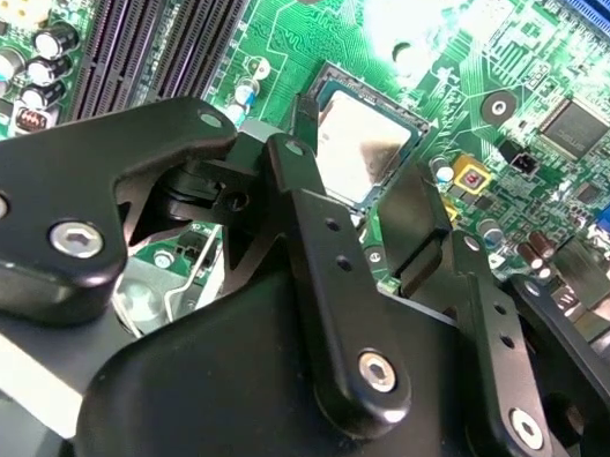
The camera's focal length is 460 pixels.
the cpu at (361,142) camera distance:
6.2 inches
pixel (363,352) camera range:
2.7 inches
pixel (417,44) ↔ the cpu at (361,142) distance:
1.4 inches
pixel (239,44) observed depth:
5.7 inches
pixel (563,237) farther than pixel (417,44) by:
1.7 inches
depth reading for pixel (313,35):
5.6 inches
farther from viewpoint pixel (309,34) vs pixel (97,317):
pixel (309,34)
